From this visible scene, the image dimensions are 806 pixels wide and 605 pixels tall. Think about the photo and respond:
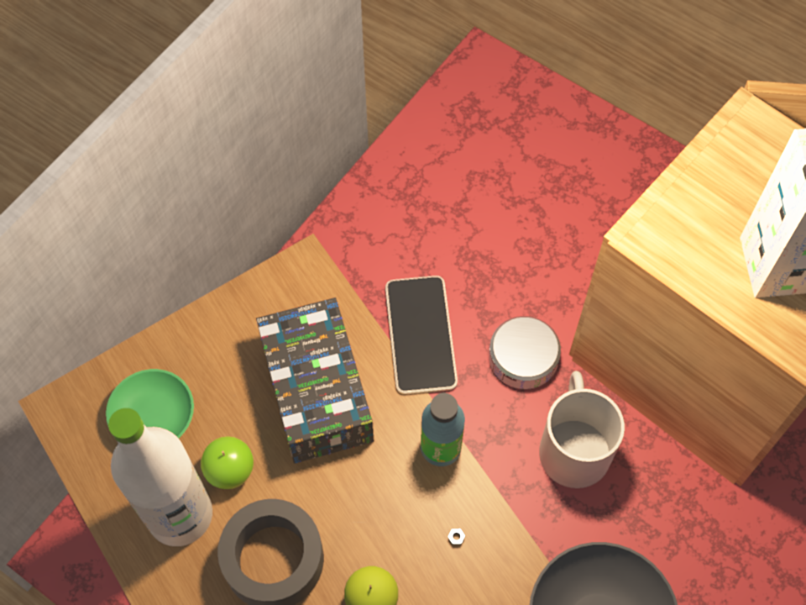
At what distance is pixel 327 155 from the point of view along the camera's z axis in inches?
81.88

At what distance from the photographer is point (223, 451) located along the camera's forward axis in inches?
53.52

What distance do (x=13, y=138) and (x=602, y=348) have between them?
147.9 cm

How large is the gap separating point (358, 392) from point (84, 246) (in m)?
0.438

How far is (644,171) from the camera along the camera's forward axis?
159.8 cm

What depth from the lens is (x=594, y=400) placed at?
4.508 ft

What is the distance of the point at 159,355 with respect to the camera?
1482 mm

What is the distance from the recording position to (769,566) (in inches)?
53.88

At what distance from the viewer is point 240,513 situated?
134.6cm

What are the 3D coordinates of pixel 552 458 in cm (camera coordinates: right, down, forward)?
(16.9, 17.6, 136.5)

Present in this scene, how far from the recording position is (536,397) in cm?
145.9

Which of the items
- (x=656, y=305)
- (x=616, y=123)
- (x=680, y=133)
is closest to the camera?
(x=656, y=305)

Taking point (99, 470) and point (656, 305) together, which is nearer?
point (656, 305)

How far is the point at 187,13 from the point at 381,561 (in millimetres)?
1543

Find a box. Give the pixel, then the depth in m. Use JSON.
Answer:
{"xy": [316, 380], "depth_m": 1.393}

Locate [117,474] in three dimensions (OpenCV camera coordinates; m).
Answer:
(-0.285, 0.171, 1.208)

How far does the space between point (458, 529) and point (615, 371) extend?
10.21 inches

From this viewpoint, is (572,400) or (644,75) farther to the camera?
(644,75)
